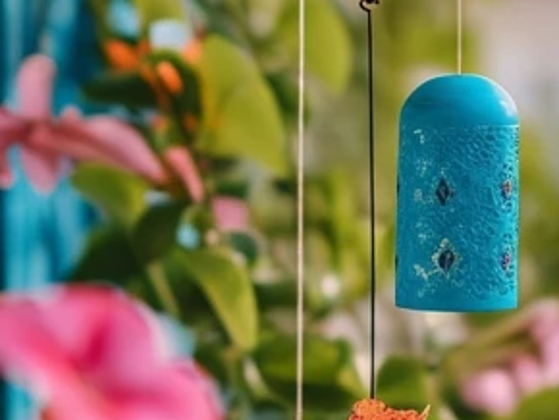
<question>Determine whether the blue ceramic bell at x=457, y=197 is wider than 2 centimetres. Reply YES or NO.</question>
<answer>YES</answer>
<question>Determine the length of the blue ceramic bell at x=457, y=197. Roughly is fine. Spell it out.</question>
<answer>nine centimetres</answer>
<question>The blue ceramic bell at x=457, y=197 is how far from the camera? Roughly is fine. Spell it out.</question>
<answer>ninety-three centimetres</answer>
